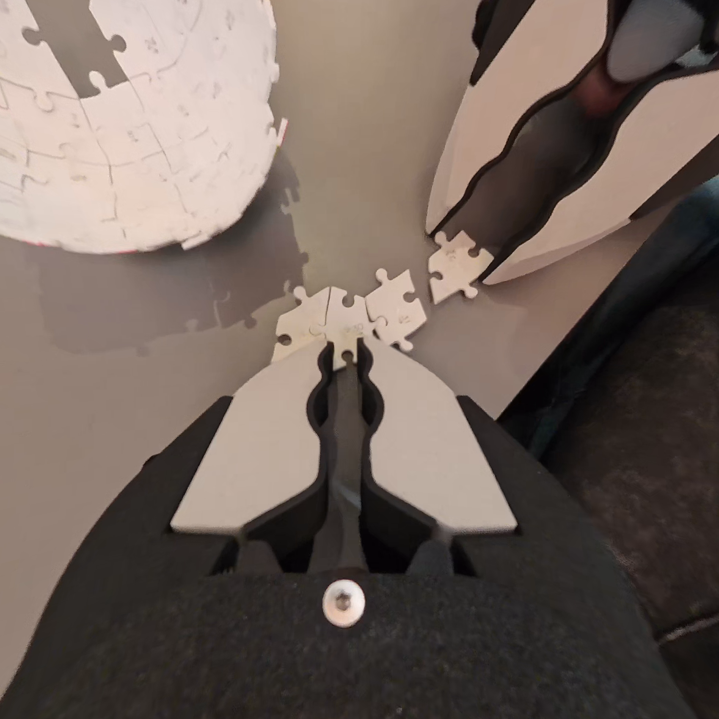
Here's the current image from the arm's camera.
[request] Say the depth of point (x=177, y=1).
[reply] Close to 133mm.
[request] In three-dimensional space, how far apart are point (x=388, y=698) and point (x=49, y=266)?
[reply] The distance is about 197mm.
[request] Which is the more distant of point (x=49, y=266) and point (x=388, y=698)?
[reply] Point (x=49, y=266) is further away.
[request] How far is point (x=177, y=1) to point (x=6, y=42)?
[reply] The distance is about 68mm.
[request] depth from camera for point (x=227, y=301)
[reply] Its depth is about 155mm.
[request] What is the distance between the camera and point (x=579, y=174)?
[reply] 136mm from the camera.
